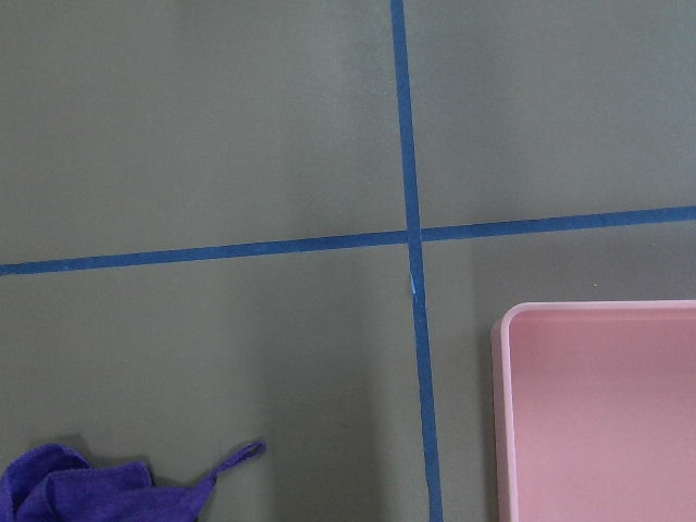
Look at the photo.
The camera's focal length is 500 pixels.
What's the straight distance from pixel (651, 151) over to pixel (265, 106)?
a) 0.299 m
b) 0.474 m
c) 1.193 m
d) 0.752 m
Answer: a
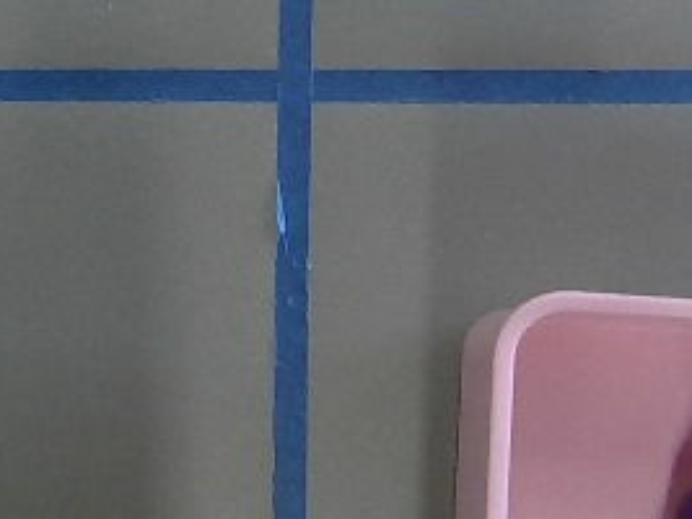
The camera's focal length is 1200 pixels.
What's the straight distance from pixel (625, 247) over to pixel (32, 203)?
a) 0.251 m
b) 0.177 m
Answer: b
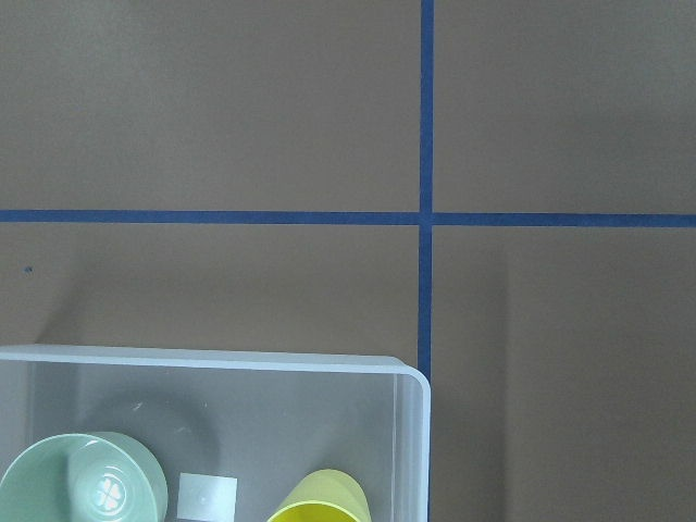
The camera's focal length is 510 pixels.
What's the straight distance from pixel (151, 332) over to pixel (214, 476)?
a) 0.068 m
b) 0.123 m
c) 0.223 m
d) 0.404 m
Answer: b
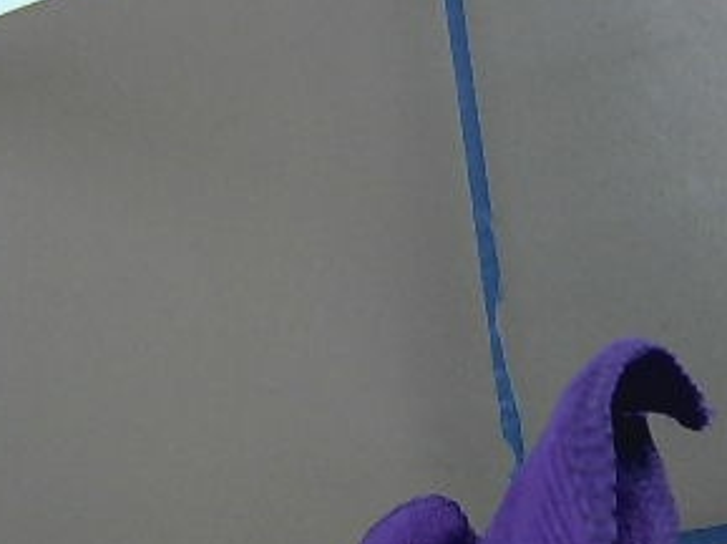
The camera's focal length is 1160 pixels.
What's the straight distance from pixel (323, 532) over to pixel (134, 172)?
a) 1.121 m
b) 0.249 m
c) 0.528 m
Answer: b
